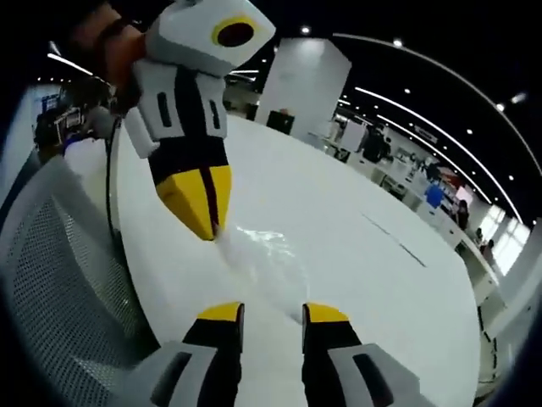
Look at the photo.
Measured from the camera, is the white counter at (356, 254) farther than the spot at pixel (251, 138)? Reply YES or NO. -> NO.
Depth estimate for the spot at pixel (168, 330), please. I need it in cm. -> 13.4 centimeters.
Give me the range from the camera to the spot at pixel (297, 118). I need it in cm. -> It's about 242.1 centimeters away.
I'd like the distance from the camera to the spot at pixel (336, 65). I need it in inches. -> 77.2 inches, roughly.
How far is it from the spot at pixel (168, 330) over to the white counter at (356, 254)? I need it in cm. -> Close to 35.5 centimeters.
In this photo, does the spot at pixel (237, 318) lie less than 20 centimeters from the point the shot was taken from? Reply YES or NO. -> YES.
